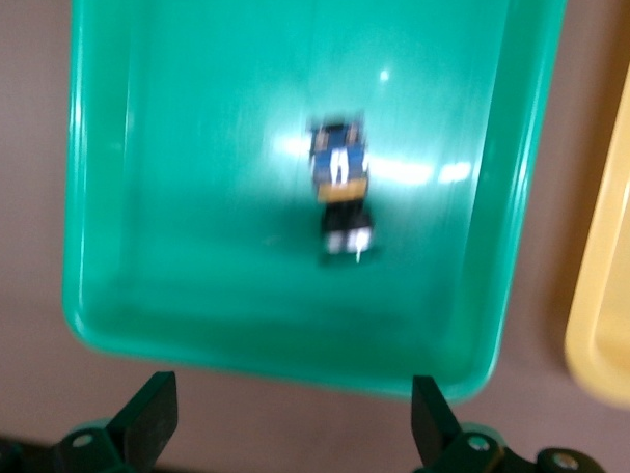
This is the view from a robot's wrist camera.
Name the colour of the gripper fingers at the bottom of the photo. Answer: Black
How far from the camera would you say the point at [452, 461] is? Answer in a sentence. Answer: The point at [452, 461] sits 3.8 in from the camera.
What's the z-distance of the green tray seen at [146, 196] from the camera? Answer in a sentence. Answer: The green tray seen at [146, 196] appears at a camera distance of 9.9 in.
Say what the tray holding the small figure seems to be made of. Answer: Shiny plastic
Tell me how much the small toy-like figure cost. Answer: I can't tell its price from the photo.
